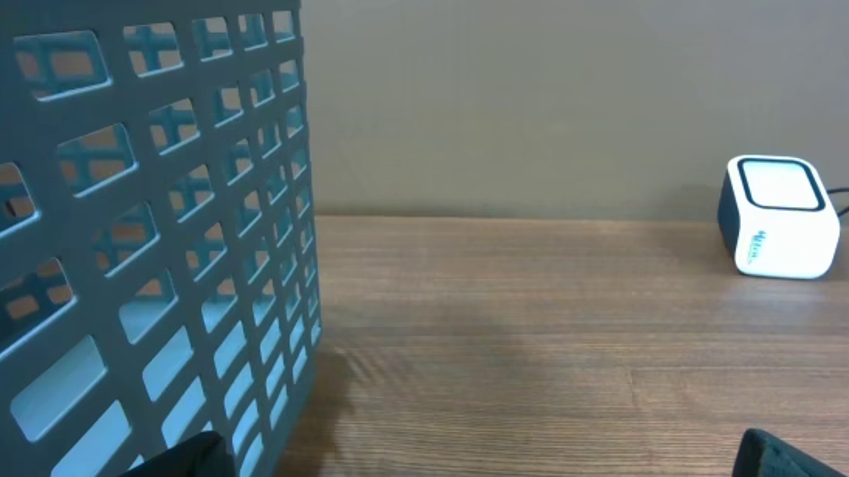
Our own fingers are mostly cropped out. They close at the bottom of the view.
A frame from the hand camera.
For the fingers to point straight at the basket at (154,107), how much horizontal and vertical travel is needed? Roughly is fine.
4 inches to the left and 2 inches up, roughly.
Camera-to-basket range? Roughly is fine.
6 inches.
